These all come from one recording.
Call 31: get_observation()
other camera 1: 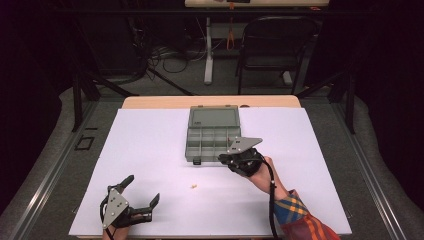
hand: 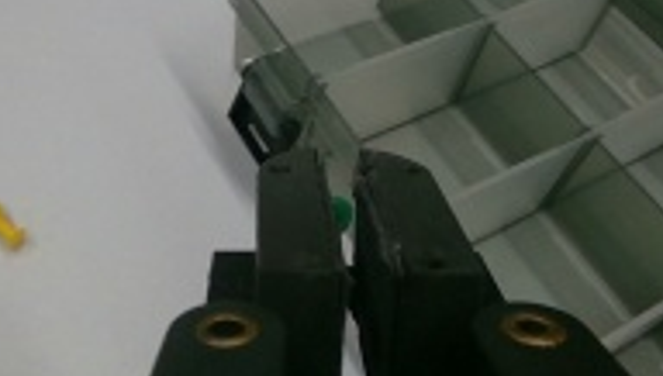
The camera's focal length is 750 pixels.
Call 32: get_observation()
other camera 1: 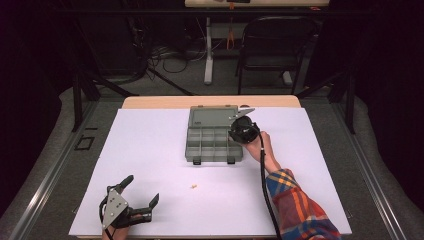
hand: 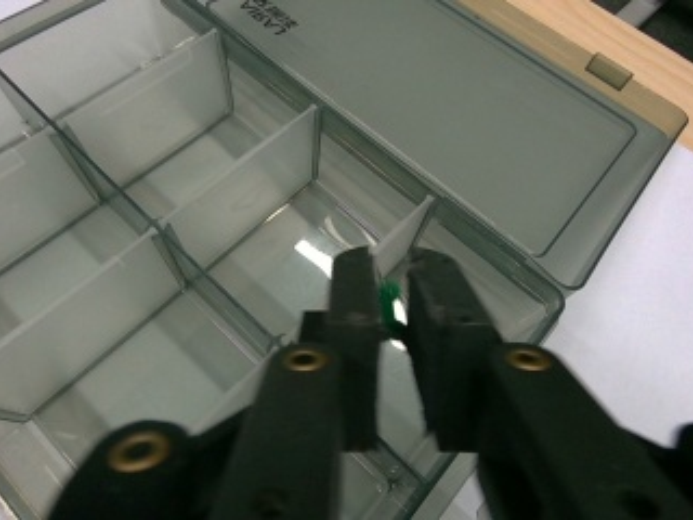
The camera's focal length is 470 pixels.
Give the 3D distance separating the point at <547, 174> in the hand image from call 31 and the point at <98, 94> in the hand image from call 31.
14.5cm

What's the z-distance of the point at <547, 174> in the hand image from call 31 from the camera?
22.0cm

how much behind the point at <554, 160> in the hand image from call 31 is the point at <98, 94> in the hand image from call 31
3.4cm

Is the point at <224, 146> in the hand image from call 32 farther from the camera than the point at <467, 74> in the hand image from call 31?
No

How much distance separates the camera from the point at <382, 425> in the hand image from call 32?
15.2cm

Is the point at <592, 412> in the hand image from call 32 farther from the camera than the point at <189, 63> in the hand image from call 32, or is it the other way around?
The point at <189, 63> in the hand image from call 32

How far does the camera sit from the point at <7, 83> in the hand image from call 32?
14.8cm

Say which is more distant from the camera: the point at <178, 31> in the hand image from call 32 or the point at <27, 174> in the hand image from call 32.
The point at <178, 31> in the hand image from call 32

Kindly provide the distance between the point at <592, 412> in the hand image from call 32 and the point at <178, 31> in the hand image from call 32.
20.7cm

